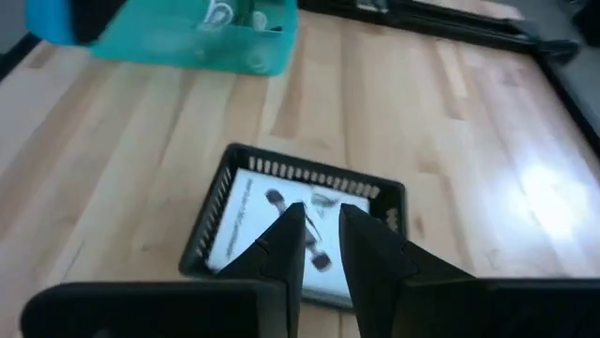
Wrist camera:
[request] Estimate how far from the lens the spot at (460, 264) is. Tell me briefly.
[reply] 28.5 centimeters from the camera.
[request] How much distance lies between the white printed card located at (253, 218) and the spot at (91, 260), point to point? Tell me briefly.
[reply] ~13.0 centimeters
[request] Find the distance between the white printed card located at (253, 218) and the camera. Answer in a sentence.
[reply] It's about 24.0 centimeters away.
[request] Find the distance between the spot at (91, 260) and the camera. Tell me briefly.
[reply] Somewhere near 23.5 centimeters.
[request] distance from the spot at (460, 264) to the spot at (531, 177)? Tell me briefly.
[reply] About 17.1 centimeters apart.
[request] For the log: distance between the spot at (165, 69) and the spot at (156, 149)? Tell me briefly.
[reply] roughly 12.3 centimeters
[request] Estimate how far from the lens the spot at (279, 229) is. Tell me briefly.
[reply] Looks like 8.3 centimeters.
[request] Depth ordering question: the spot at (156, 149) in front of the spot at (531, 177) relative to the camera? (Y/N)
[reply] Y
